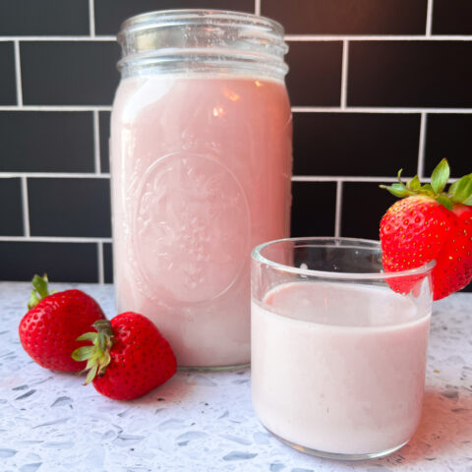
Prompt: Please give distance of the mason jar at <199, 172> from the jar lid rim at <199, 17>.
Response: 75 millimeters.

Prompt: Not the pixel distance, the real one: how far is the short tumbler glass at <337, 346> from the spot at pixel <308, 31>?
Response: 256 millimeters.

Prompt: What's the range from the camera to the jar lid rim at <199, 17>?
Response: 361 millimeters.

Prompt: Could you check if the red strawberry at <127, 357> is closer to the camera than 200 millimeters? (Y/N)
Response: N.

